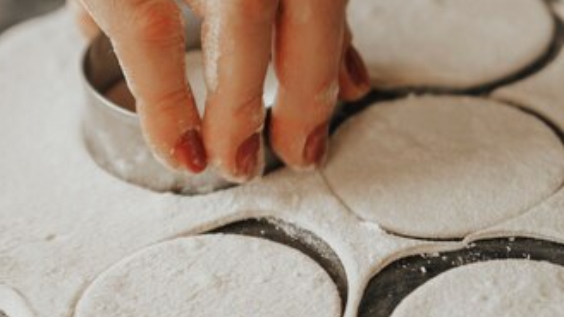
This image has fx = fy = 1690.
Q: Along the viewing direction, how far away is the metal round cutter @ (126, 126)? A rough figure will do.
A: 46 cm.
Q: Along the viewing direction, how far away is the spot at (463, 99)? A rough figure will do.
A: 49 cm.
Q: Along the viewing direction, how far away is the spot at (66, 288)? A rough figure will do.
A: 44 cm.
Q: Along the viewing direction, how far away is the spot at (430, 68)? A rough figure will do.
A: 51 cm.
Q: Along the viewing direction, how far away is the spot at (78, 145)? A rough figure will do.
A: 49 cm.
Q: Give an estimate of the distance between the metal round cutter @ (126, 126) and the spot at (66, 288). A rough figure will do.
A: 5 cm.
